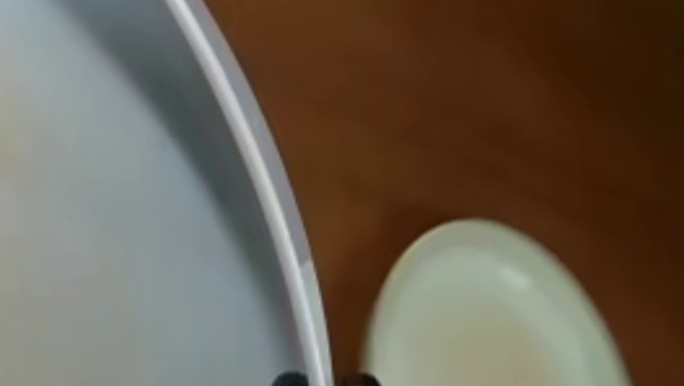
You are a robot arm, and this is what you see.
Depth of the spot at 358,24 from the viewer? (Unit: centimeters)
47.4 cm

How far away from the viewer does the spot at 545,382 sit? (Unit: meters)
0.458 m

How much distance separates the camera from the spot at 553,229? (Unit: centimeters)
51.5 cm

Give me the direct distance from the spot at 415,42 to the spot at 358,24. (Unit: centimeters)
4.4 cm

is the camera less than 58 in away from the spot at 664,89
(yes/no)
yes

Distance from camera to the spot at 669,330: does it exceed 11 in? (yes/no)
yes

